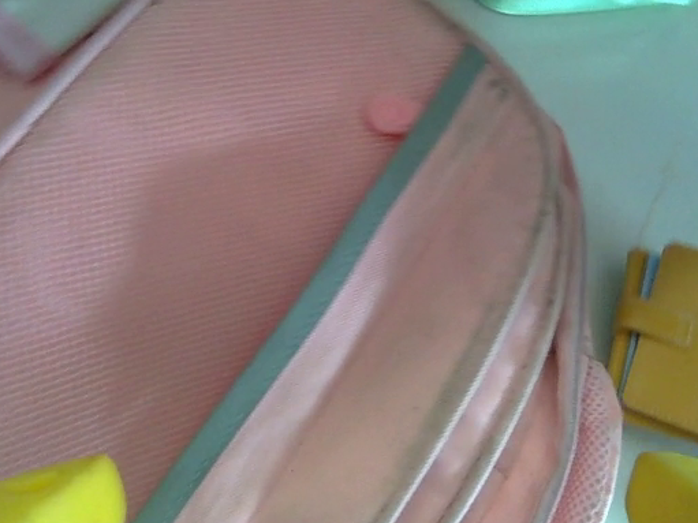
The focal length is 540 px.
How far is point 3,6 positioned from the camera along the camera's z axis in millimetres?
158

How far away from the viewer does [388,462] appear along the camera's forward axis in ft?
0.507

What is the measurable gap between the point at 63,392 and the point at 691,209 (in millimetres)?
399

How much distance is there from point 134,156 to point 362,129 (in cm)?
7.1

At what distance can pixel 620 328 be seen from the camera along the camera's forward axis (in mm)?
302

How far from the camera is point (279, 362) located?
5.97 inches

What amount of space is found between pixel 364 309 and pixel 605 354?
221mm

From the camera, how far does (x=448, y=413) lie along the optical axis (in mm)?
160

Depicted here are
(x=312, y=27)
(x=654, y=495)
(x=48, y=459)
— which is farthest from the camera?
(x=312, y=27)

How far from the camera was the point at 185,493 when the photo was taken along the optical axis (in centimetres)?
14.1

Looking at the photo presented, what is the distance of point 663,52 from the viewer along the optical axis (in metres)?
0.413

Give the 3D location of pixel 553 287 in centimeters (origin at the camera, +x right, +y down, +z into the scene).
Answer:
(7.8, 1.0, 20.1)

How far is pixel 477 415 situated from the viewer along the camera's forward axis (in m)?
0.180

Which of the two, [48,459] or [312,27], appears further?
[312,27]

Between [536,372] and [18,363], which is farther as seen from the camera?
[536,372]

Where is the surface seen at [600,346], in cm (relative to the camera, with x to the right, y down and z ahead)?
(15.3, 5.2, 32.0)

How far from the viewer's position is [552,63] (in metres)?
0.380

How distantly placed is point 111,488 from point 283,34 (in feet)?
0.471

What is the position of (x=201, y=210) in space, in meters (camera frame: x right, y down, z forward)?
(-0.043, -0.015, 0.159)

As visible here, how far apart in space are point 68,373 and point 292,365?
0.194 feet

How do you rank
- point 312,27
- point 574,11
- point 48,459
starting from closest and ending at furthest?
1. point 48,459
2. point 312,27
3. point 574,11

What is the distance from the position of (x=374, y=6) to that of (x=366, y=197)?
7.1 cm

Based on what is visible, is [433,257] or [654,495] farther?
[433,257]
